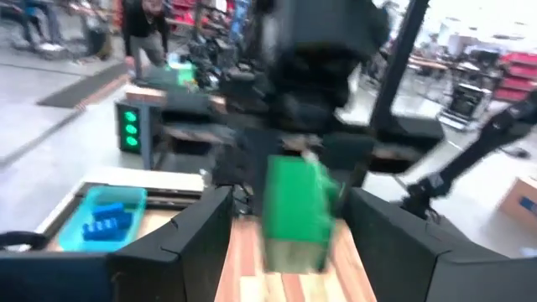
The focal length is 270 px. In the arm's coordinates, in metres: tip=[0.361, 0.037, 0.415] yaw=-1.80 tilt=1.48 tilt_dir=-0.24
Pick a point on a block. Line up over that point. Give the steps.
Block: pixel (299, 213)
Spot straight below the gripper: (295, 200)
Offset right in the picture ≈ 0.000 m
Offset up in the picture ≈ -0.014 m
Picture right, in the arm's axes = (cos(yaw), sin(yaw)) = (cos(-1.80), sin(-1.80)) = (-0.227, -0.974)
Picture up, in the arm's axes = (-sin(yaw), cos(yaw)) = (0.974, -0.227)
Move = offset right × picture right + offset up × picture up = 0.000 × (-0.227, -0.974) + (-0.014) × (0.974, -0.227) = (-0.014, 0.003) m
Target = tip + move = (0.361, 0.037) + (-0.014, 0.003) = (0.347, 0.040) m
Length of the move = √((-0.014)² + 0.003²) = 0.014 m
Lined up already (within 0.02 m)? 0.014 < 0.02, so yes
